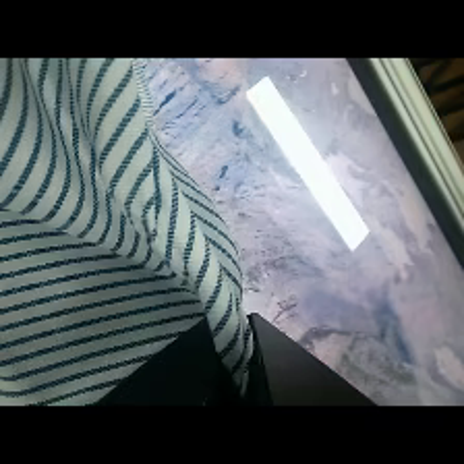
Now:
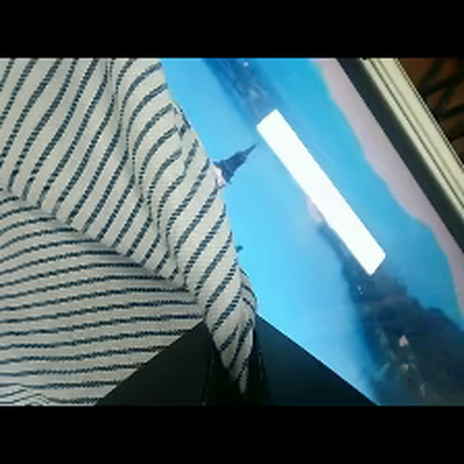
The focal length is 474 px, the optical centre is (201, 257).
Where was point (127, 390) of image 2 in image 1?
on the gripper
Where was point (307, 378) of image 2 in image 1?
on the gripper
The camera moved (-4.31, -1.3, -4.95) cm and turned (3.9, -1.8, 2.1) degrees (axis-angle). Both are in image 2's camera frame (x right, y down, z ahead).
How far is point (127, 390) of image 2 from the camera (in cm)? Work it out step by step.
Match in image 1: it moves with the camera, so can't triangulate
Depth: about 10.9 cm
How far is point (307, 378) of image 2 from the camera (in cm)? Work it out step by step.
Match in image 1: it moves with the camera, so can't triangulate
Depth: about 11.9 cm
